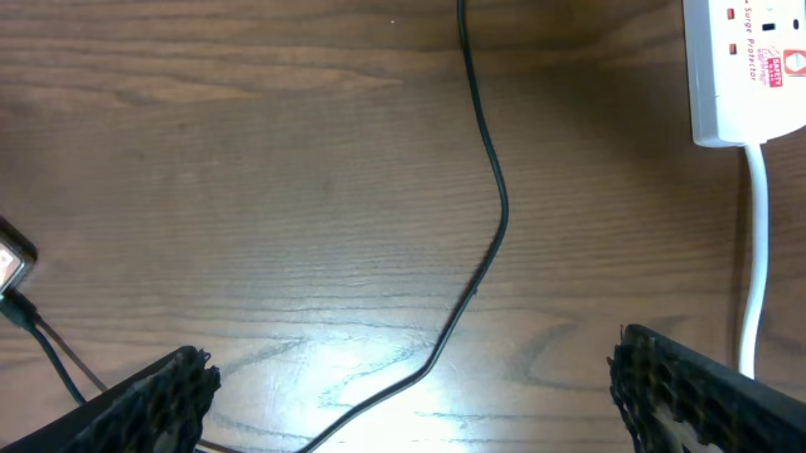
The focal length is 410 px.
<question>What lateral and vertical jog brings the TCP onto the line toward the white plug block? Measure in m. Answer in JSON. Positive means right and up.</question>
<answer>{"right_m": 0.217, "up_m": 0.075}</answer>
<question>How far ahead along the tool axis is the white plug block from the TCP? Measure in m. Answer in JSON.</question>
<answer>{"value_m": 0.212}</answer>
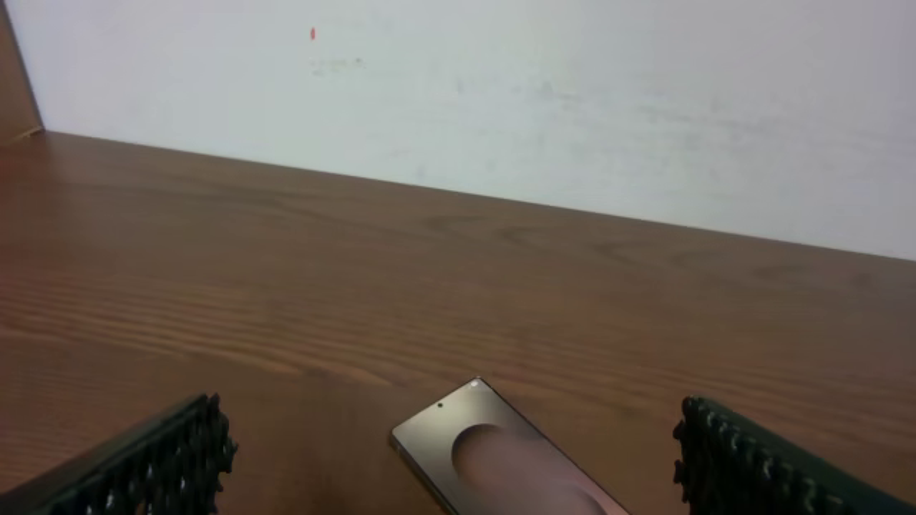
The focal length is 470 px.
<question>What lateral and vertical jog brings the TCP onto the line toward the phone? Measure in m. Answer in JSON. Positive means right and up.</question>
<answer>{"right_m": 0.018, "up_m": -0.151}</answer>
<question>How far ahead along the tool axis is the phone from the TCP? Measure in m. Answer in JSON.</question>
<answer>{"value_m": 0.115}</answer>
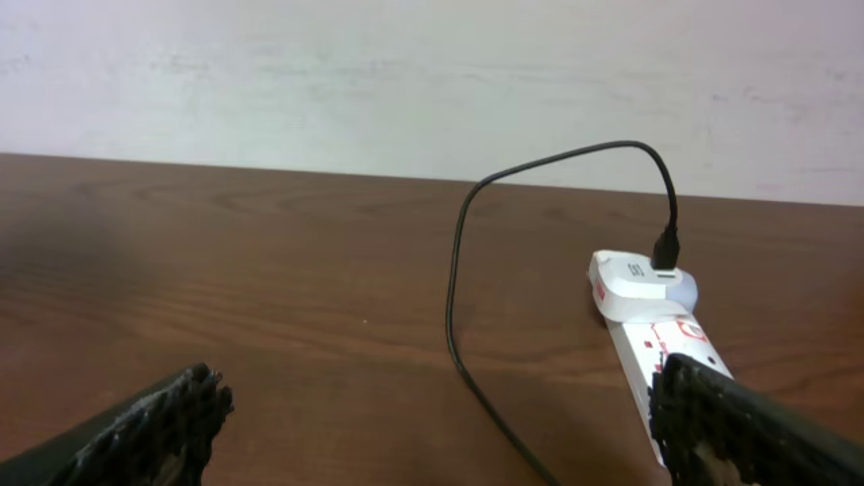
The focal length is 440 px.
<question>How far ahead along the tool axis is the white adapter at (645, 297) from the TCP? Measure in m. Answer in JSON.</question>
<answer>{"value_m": 0.210}</answer>
